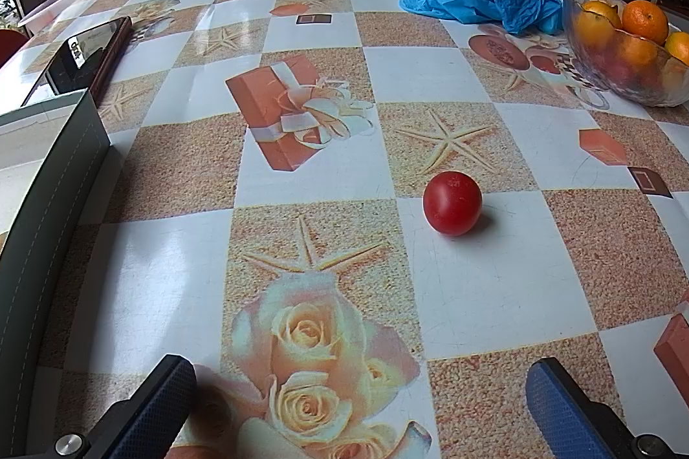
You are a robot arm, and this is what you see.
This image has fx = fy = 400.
The width of the small round red tomato seen at [452, 199] is 2.1 centimeters.
The small round red tomato seen at [452, 199] lies at roughly 13.4 centimeters from the camera.
